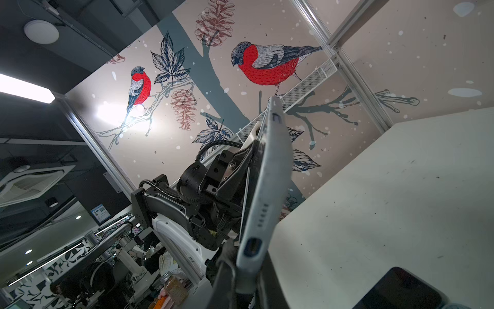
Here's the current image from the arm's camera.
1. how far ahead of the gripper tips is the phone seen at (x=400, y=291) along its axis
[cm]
7.9
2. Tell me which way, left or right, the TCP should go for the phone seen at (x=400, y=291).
right
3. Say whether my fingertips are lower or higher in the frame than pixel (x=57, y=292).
higher
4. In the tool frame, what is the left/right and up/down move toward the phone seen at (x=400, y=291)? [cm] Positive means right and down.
[23.1, 20.2]
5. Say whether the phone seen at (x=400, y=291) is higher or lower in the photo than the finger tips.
lower
